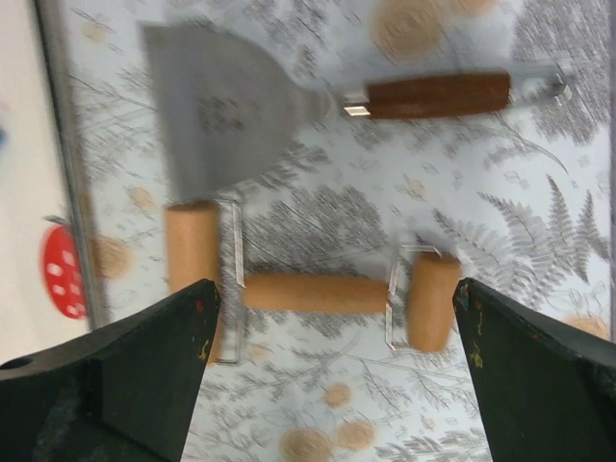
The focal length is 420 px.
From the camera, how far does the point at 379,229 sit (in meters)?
0.265

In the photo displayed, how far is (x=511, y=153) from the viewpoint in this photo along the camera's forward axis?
0.244 meters

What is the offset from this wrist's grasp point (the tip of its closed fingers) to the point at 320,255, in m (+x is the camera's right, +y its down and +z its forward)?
(-0.001, -0.004, 0.125)

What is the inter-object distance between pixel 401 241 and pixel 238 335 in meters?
0.132

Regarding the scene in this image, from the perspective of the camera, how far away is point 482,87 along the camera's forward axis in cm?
21.2

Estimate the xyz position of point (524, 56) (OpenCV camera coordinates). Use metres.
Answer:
(0.123, -0.100, 0.229)

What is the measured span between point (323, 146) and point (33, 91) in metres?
0.175

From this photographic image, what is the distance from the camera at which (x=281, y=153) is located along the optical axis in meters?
0.257

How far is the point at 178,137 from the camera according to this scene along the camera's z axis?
0.260 m

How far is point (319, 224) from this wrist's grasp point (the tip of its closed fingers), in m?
0.122

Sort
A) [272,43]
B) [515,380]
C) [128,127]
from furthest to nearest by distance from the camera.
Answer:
[128,127], [272,43], [515,380]

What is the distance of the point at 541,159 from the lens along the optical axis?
0.243 metres

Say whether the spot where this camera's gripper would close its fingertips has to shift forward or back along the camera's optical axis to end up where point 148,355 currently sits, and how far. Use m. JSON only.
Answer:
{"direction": "back", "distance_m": 0.051}

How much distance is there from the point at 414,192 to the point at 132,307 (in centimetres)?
20.7

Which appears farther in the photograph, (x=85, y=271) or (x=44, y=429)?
(x=85, y=271)

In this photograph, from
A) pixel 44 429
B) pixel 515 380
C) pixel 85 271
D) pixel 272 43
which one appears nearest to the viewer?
pixel 44 429

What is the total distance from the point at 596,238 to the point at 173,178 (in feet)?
0.894

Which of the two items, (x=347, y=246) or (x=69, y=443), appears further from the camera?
(x=347, y=246)

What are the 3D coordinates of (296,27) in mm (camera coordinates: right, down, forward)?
(-6, -115, 236)

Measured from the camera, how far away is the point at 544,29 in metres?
0.224

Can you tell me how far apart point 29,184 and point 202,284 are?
202 millimetres

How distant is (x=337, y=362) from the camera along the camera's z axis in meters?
0.296

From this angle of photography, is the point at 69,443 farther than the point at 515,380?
No

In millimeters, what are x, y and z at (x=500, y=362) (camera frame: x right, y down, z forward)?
(50, 34, 103)

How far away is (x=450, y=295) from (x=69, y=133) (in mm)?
253

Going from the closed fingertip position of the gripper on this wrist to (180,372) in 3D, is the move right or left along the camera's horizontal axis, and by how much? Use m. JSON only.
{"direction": "left", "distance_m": 0.045}

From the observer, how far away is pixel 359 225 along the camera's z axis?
0.266 metres
